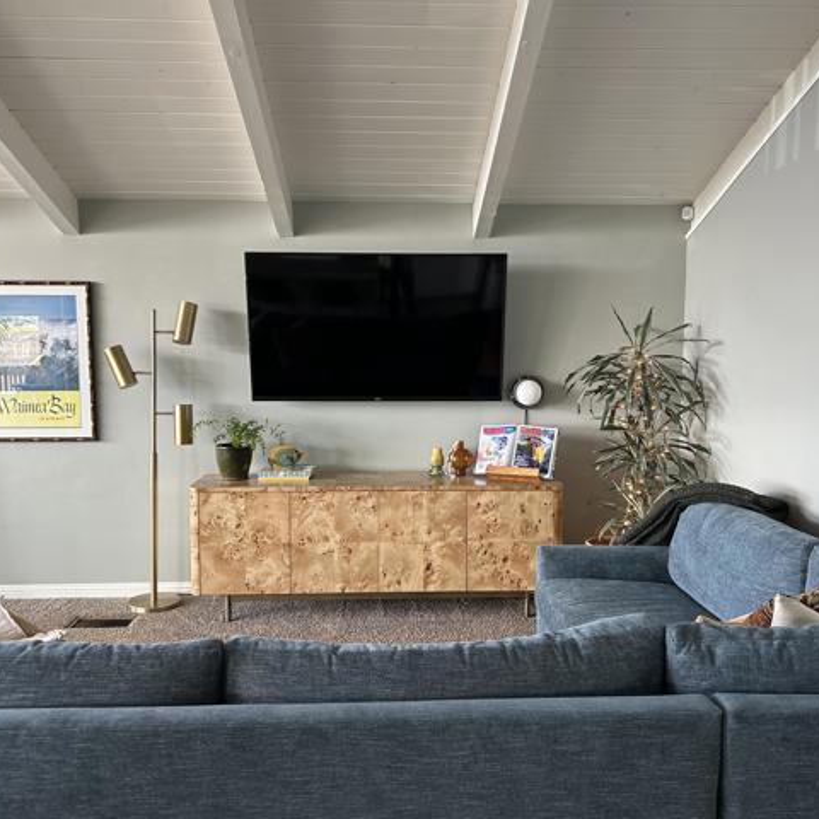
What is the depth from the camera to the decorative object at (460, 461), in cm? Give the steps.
Opposite edges: (460, 440), (460, 477)
Actual size across the line of sight ~ 21.5 cm
Size in the image = 477 - 440 = 37 px
Focal length ~ 820 px
Depth = focal length * actual size / size in the image = 820 * 21.5 / 37 = 476.5 cm
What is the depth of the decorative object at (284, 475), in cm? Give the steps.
Opposite edges: (255, 477), (313, 473)
Actual size across the line of sight ~ 32.7 cm
Size in the image = sqrt((313 - 255)**2 + (477 - 473)**2) = 58 px
Depth = focal length * actual size / size in the image = 820 * 32.7 / 58 = 462.3 cm
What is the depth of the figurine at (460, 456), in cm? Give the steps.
Opposite edges: (460, 439), (460, 477)
Actual size across the line of sight ~ 21.7 cm
Size in the image = 477 - 439 = 38 px
Depth = focal length * actual size / size in the image = 820 * 21.7 / 38 = 468.3 cm
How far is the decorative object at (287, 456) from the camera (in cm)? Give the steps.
Opposite edges: (267, 455), (303, 455)
Actual size across the line of sight ~ 20.2 cm
Size in the image = 303 - 267 = 36 px
Depth = focal length * actual size / size in the image = 820 * 20.2 / 36 = 460.1 cm
